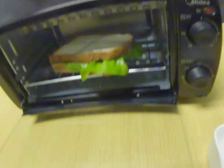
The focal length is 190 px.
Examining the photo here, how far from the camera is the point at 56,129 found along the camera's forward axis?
0.982ft

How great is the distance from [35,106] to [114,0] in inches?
9.40

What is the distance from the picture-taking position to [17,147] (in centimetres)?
27.9

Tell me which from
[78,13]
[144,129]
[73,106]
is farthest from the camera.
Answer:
[73,106]

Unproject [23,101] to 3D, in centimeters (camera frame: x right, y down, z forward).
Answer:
(-16.1, 3.0, 31.8)

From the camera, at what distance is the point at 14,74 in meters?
0.291

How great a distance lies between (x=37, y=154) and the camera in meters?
0.260

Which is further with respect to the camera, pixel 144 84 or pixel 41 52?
pixel 41 52

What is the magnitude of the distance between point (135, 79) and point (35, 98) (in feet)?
0.601

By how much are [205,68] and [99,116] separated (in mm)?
187

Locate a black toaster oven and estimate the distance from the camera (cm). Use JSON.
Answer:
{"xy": [196, 49], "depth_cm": 23.1}

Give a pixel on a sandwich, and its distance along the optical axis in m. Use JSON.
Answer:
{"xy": [93, 52], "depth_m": 0.282}

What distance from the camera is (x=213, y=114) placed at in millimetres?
268

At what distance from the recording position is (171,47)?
24.4 centimetres

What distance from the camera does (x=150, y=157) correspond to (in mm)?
225

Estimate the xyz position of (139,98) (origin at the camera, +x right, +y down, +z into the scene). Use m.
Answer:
(0.042, 0.026, 0.290)

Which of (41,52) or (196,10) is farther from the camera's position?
(41,52)

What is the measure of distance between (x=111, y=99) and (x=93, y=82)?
4.4cm

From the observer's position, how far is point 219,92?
1.006 feet
